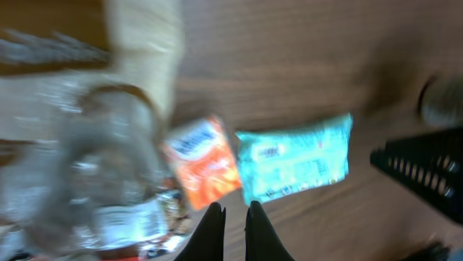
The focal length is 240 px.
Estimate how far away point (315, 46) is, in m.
0.230
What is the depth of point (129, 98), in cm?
16.3
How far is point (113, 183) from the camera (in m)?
0.180
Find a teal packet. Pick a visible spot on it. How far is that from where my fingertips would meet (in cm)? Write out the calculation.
Where the fingertips would meet: at (230, 214), depth ~ 9.5 cm
Teal packet: at (293, 159), depth ~ 24.4 cm
Forward = object depth - fingertip depth = 24.4 - 9.5 = 14.9 cm
Right of the fingertips ~ 6.3 cm
Down from the fingertips ~ -0.4 cm
Straight-line distance = sqrt(forward**2 + right**2 + down**2) = sqrt(14.9**2 + 6.3**2 + (-0.4)**2) = 16.2 cm
